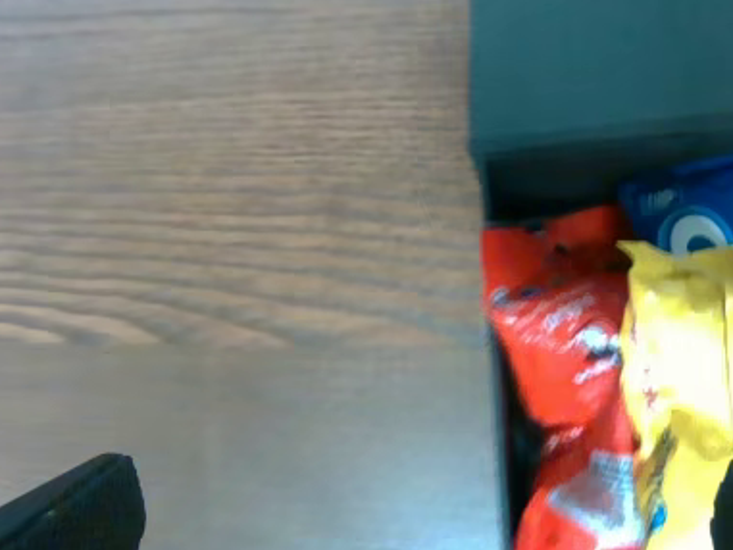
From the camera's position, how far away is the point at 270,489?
12.50 inches

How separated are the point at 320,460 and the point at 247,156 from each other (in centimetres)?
16.8

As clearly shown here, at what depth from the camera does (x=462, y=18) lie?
13.07 inches

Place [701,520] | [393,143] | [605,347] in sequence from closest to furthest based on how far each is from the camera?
[701,520], [605,347], [393,143]

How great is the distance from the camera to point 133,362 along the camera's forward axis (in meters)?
0.351

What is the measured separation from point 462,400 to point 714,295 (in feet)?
0.460

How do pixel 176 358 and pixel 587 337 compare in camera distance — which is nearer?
pixel 587 337

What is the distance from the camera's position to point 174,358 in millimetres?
344

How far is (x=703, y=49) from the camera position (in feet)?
0.756

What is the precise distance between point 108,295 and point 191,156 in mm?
90

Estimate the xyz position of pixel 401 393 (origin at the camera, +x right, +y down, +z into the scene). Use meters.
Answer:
(0.018, 0.058, 0.307)

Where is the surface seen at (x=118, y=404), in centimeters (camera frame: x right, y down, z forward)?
(-13.2, 7.0, 34.9)

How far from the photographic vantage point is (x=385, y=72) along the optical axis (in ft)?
1.111

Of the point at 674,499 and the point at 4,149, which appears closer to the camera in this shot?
the point at 674,499

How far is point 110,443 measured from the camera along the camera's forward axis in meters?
0.347

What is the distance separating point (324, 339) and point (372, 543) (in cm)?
10.1

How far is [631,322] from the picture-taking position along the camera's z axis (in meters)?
0.198

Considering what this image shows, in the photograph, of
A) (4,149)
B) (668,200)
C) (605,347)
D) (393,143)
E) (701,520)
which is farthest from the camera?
(4,149)

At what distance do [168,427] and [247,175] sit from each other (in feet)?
0.462

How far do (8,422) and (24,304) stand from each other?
0.217ft

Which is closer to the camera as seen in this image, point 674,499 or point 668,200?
point 674,499

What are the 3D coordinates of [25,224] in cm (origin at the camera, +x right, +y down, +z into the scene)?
(-20.0, -3.0, 38.7)

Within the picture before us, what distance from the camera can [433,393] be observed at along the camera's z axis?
30.2cm
